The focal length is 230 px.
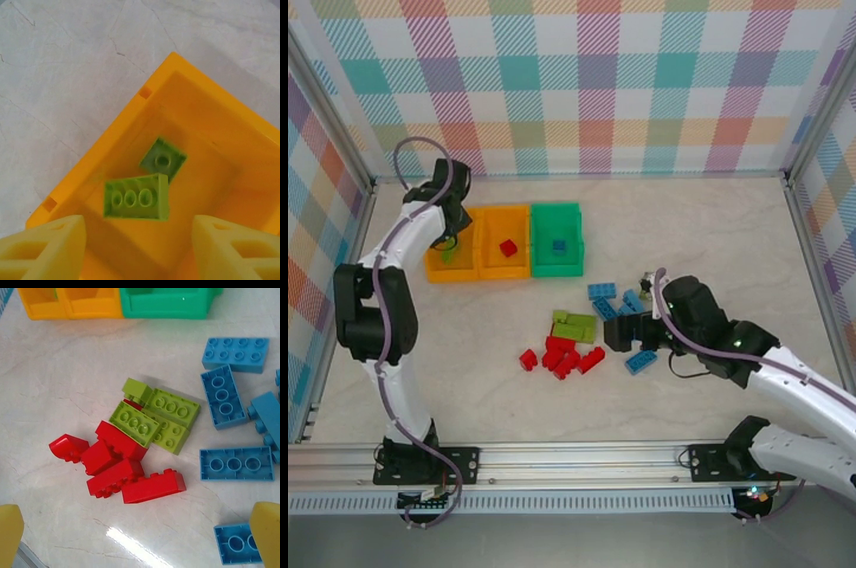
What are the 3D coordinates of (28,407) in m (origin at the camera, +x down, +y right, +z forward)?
(-0.038, -0.210, 0.422)

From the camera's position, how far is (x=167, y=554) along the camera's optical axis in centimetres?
24.5

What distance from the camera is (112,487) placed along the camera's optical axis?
269 mm

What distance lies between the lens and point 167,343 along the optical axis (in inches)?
12.56

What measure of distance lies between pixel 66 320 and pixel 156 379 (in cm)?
25.8

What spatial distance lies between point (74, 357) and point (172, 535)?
0.322 m

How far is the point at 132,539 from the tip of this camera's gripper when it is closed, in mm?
198

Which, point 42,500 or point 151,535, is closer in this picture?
point 151,535

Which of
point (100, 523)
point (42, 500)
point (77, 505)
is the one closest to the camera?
point (100, 523)

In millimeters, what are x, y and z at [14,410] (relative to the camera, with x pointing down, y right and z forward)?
(-35, -247, 440)

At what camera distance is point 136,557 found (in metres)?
0.258

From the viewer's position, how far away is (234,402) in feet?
0.790

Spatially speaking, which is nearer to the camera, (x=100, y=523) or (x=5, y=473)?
(x=100, y=523)

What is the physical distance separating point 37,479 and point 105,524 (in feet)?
0.484

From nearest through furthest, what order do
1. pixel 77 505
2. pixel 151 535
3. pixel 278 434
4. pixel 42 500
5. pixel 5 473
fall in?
pixel 278 434, pixel 151 535, pixel 77 505, pixel 42 500, pixel 5 473

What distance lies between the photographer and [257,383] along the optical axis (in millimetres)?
251

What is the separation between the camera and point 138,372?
0.328 m

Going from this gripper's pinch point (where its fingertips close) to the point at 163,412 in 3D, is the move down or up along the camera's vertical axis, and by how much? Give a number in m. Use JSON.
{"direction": "up", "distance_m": 0.054}

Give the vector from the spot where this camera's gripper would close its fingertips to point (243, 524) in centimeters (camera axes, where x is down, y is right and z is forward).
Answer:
(4.9, 9.3, 11.1)

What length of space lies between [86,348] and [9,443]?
0.227 m

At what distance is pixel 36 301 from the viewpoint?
44.5cm

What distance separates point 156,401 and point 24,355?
0.350 metres

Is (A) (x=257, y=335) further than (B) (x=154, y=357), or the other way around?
(B) (x=154, y=357)

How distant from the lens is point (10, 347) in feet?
1.683

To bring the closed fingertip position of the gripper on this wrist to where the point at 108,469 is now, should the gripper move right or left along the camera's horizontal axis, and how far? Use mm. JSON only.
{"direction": "left", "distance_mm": 35}

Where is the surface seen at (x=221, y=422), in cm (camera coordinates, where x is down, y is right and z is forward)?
(-0.6, 8.5, 24.3)

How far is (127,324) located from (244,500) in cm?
29.8
